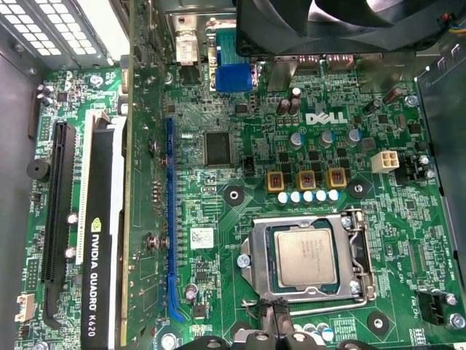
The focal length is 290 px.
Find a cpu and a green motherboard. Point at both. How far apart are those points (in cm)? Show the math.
Cpu: pixel (306, 257), depth ≈ 15.8 cm
Green motherboard: pixel (240, 110), depth ≈ 18.1 cm
Difference across the image ≈ 9.3 cm
Depth difference = 18.1 - 15.8 = 2.3 cm
Straight-line distance = sqrt(difference across the image^2 + depth difference^2) = sqrt(9.3^2 + 2.3^2) = 9.6 cm
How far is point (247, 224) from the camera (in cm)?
16.7
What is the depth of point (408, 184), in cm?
17.4
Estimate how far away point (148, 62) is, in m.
0.13
